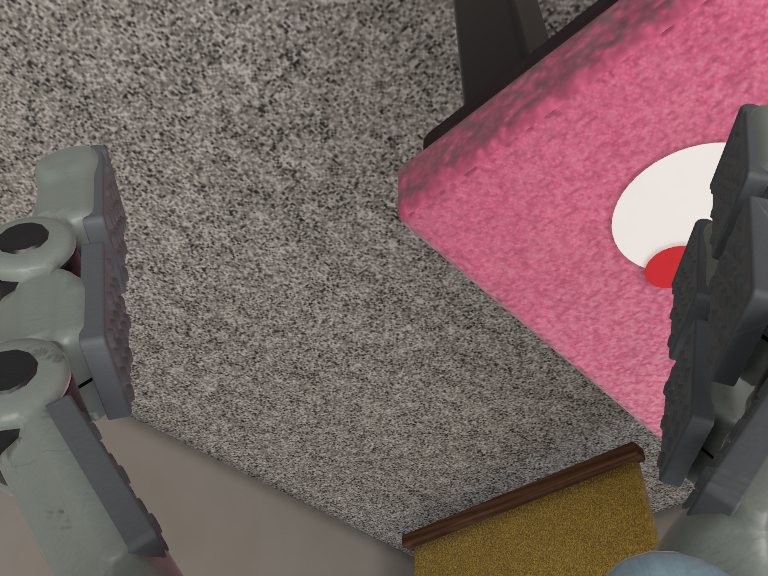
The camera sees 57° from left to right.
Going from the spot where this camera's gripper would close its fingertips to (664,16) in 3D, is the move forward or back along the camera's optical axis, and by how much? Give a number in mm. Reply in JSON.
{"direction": "forward", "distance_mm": 170}

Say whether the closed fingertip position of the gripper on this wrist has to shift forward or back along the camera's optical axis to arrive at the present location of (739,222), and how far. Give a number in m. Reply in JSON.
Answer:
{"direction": "back", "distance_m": 0.039}

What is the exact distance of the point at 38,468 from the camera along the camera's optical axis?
0.09m

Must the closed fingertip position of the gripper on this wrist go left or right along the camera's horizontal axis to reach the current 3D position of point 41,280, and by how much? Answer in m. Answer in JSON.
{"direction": "left", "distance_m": 0.058}

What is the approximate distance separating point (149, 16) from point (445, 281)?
0.74 metres

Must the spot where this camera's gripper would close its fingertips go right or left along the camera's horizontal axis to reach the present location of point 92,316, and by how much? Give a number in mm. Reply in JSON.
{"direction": "left", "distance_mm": 48}

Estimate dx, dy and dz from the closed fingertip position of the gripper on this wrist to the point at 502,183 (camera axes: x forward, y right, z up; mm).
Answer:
(231, 58, 36)

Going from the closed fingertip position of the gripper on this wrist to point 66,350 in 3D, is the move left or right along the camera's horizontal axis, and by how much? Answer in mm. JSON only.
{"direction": "left", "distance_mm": 50}

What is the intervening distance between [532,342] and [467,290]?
22.9 cm

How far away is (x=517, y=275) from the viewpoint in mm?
422

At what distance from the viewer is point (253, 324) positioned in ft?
5.20

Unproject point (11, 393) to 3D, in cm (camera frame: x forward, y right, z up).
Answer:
(9.1, -4.8, -1.4)

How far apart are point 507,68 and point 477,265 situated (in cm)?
14.1

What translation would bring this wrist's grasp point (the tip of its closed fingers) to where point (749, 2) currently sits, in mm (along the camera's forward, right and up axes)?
(160, 153, 104)

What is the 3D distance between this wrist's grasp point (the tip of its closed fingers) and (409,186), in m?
0.26

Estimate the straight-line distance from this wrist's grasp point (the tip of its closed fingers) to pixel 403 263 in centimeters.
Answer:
129.7

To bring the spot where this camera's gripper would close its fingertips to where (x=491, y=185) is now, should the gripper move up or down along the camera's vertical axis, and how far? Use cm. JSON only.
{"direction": "up", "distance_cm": 3.5}

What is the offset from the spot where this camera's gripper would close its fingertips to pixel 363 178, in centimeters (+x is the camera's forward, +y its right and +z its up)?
(114.9, -4.3, 18.1)

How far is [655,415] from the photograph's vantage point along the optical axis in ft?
1.70

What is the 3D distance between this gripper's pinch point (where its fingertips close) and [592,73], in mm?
226
